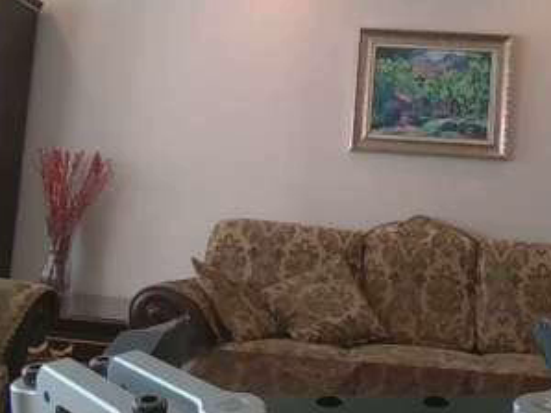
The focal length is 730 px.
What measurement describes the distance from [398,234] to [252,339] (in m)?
0.914

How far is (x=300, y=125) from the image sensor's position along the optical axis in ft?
12.465

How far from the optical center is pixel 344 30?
377.9cm

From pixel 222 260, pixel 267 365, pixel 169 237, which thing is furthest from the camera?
pixel 169 237

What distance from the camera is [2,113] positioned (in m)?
3.823

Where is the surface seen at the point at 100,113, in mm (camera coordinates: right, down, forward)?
(-945, -507, 3996)

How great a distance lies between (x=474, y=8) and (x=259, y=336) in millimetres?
2016

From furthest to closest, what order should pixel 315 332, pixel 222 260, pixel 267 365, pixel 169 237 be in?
pixel 169 237 → pixel 222 260 → pixel 315 332 → pixel 267 365

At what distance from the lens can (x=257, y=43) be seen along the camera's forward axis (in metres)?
3.861

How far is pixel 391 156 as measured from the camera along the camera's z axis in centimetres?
370.6

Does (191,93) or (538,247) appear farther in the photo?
(191,93)

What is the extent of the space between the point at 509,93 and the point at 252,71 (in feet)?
4.428

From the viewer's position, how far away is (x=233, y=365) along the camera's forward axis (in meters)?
2.179

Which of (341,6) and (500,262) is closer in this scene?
(500,262)

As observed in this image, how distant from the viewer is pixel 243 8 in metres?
3.885

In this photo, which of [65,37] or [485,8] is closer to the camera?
[485,8]

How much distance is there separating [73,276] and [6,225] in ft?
1.462

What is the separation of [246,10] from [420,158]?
4.035ft

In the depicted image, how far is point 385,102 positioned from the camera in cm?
371.7

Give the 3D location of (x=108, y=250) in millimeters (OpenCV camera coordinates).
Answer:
(-884, 232, 3949)

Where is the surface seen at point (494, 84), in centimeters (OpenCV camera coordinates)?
(112.3, -62.6, 361.3)

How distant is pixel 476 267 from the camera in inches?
131.51

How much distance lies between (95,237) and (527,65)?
96.40 inches
